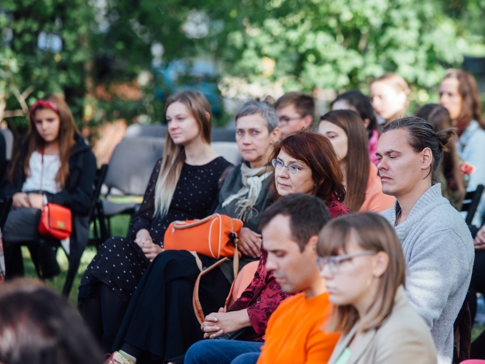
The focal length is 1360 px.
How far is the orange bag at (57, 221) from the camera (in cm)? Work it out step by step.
Opposite edges: (55, 203), (55, 238)
Physical size ≈ 25.6 cm
Size in pixels = 238 − 203 = 35 px
Distance from the camera = focal length × physical size / size in pixels = 1360 × 25.6 / 35 = 994.7 cm
